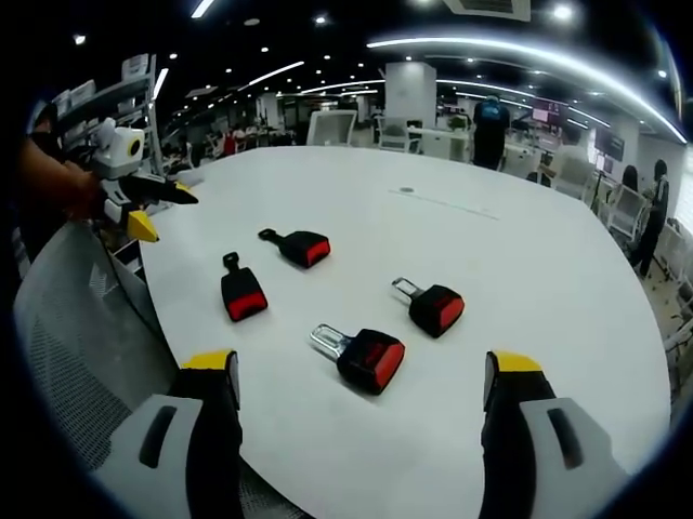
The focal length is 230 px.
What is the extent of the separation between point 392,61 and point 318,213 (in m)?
5.849

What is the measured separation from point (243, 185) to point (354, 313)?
2.376 ft

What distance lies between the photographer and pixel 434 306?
22.1cm

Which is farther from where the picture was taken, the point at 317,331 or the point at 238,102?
the point at 238,102

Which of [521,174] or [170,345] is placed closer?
[170,345]

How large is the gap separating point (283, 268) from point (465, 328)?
0.261 metres

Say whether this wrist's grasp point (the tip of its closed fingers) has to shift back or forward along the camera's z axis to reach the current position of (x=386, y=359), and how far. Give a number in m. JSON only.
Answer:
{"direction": "forward", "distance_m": 0.052}

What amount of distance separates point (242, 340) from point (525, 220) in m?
0.643

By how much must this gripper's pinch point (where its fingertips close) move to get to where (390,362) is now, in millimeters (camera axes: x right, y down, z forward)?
(27, 31, 52)

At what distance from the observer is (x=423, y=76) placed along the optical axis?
3.748m

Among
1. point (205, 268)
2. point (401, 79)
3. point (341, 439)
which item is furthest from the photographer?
point (401, 79)

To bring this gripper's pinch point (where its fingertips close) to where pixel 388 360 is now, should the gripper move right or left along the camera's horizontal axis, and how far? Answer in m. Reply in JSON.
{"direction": "right", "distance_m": 0.025}

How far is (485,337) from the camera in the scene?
0.213m

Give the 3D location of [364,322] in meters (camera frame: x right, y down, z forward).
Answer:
(0.011, 0.076, 0.246)

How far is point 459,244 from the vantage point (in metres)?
0.373

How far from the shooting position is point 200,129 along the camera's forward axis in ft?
14.739

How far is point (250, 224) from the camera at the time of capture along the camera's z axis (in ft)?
1.536

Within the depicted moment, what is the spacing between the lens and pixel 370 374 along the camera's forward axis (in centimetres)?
16.7

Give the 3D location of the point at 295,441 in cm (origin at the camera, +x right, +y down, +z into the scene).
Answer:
(-4.8, 15.4, 13.5)

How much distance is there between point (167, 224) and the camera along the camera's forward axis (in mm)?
520

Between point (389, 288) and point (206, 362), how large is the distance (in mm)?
249

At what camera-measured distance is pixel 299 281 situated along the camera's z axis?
307mm

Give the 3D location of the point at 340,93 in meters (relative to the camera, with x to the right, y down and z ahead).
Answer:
(-0.368, -4.356, 5.093)

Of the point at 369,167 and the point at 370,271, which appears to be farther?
the point at 369,167

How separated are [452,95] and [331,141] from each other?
16.760 feet

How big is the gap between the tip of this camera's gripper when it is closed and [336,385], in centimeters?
8.4

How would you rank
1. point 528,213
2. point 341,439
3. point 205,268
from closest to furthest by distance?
point 341,439, point 205,268, point 528,213
